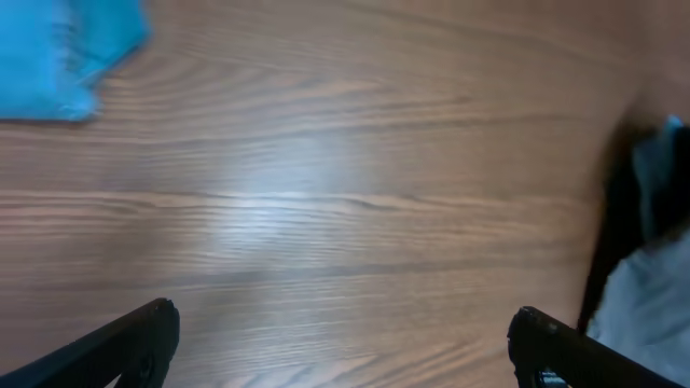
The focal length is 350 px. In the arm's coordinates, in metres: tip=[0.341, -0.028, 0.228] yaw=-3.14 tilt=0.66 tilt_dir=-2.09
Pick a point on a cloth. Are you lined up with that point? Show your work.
Cloth: pixel (68, 38)
Where the gripper would land if it went straight down: (247, 257)
Error right in the image ≈ -0.134 m
Error up in the image ≈ 0.157 m
Image right, in the arm's axes = (cos(yaw), sin(yaw)) = (cos(-3.14), sin(-3.14)) = (-1.000, -0.002)
Image up, in the arm's axes = (-sin(yaw), cos(yaw)) = (0.002, -1.000)
Move = error right × image right + error up × image up = -0.134 × (-1.000, -0.002) + 0.157 × (0.002, -1.000) = (0.134, -0.157) m
Target = tip + move = (0.341, -0.028) + (0.134, -0.157) = (0.475, -0.185) m
Length of the move = √(0.134² + (-0.157)²) = 0.206 m
Lined up (within 0.02 m)? 0.206 ≥ 0.02, so no
